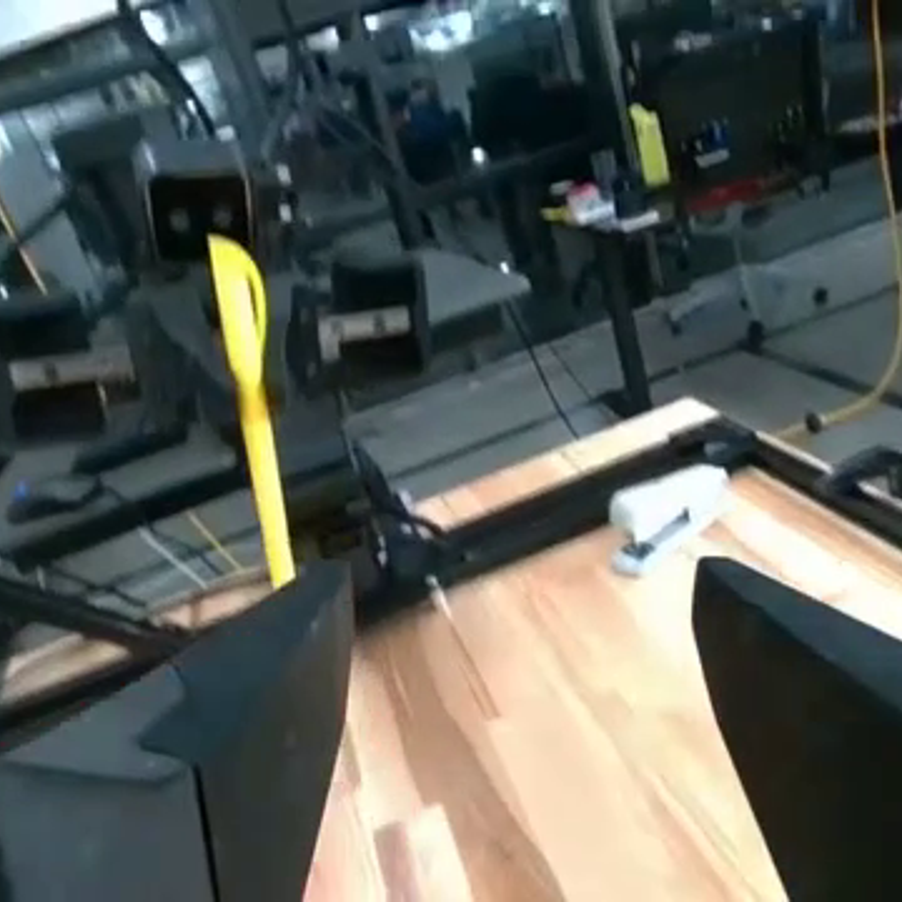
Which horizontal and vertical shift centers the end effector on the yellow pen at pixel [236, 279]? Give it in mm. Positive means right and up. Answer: (-92, 9)
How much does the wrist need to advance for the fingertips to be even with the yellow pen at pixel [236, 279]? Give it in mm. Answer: 210
